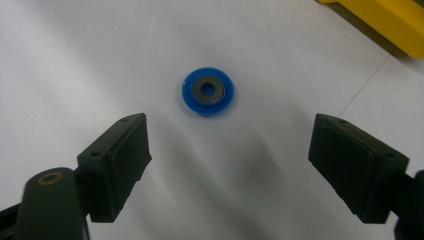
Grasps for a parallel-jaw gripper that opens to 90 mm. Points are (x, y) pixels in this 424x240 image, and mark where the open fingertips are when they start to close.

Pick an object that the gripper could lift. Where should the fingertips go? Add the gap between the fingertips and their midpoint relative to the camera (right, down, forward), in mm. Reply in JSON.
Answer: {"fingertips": [[163, 89], [252, 98]], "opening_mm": 52, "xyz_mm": [-2, -16, 126]}

